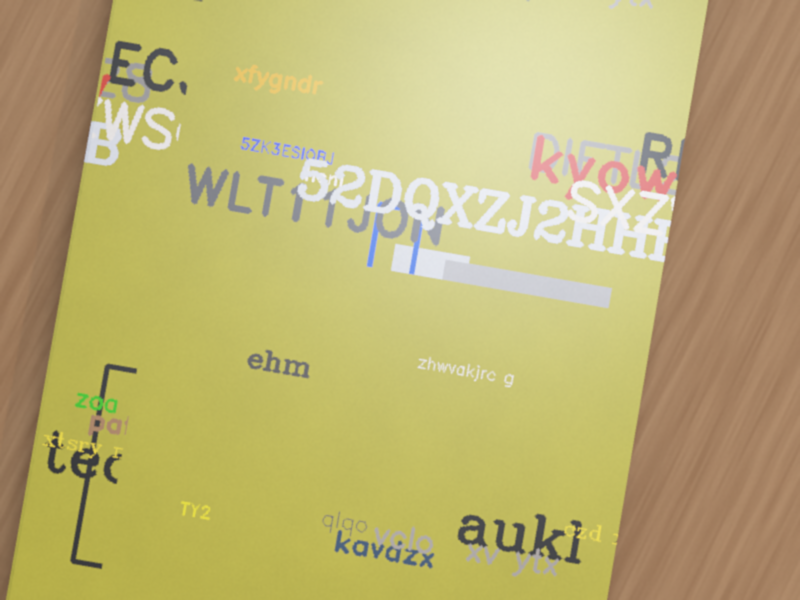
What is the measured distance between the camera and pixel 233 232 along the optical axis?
1.531 ft

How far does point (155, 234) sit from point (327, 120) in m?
0.058

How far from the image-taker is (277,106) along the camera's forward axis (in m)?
0.467

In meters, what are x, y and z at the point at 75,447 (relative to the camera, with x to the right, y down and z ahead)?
(-0.090, 0.041, 0.465)

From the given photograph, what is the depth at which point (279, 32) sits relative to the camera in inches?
18.43

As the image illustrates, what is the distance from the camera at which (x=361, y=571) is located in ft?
1.522

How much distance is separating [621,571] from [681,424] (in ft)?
0.151

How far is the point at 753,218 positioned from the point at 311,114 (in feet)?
0.434

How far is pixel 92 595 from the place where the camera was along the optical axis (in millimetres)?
464

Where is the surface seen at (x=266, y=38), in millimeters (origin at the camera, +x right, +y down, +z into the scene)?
(-37, -73, 468)

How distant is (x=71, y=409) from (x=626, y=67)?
0.182 metres

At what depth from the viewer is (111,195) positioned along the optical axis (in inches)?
18.38

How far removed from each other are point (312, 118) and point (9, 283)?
0.335ft

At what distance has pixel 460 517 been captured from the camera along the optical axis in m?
0.464

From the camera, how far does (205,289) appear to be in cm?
46.6

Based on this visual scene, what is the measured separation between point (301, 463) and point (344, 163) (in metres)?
0.084

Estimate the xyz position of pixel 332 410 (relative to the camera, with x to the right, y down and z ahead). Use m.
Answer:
(-0.019, 0.031, 0.465)

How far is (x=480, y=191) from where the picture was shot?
1.532 feet
